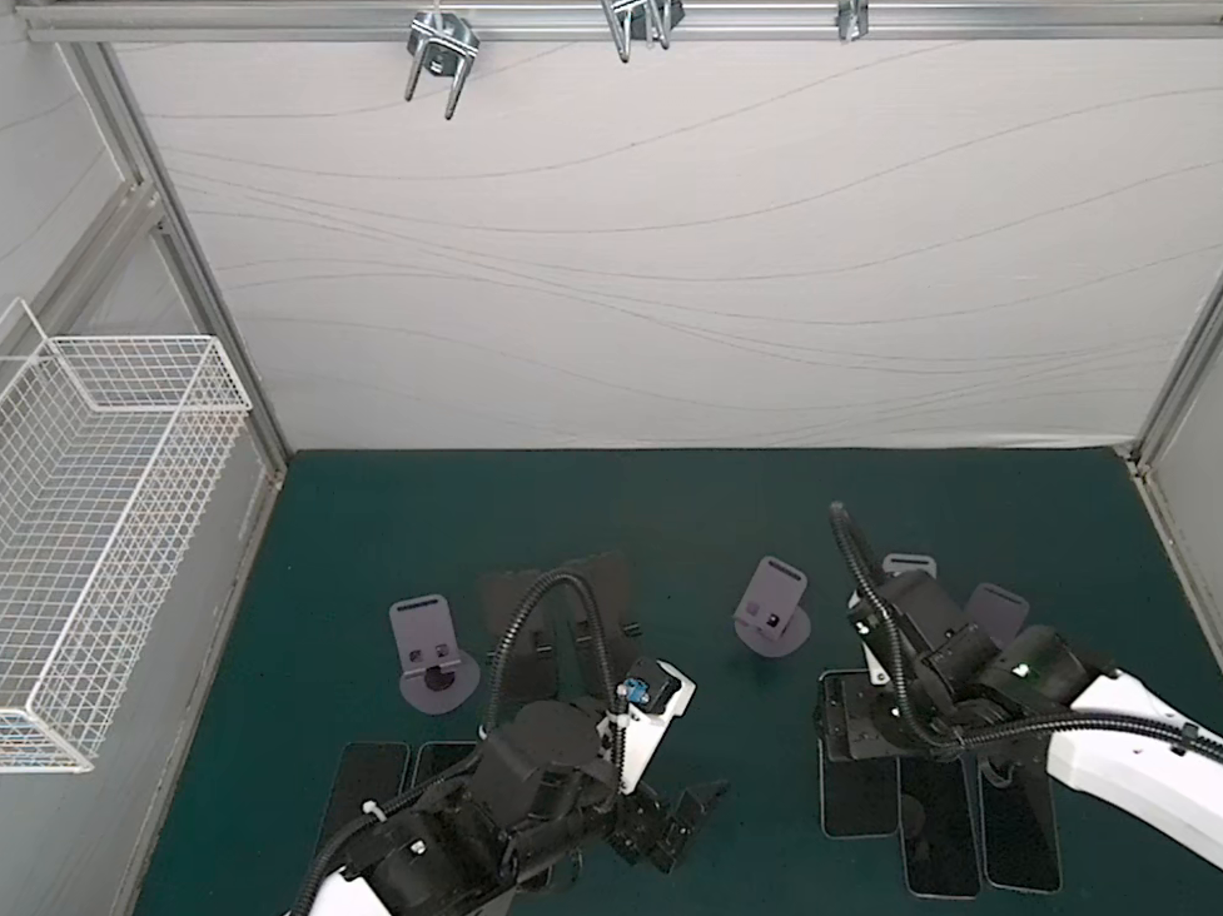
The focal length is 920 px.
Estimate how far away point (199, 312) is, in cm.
105.2
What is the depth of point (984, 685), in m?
0.563
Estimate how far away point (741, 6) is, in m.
0.802
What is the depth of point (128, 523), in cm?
64.3
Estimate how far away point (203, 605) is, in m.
1.106
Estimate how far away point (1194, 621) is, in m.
1.087
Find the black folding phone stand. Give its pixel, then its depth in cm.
(515, 605), 95.7 cm
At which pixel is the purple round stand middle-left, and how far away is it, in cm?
(434, 668), 96.9 cm
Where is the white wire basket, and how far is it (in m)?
(1, 595), 0.698 m
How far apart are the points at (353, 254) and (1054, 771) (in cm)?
89.0
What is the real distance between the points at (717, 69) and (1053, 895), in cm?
85.0
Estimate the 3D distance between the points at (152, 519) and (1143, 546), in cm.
109.5
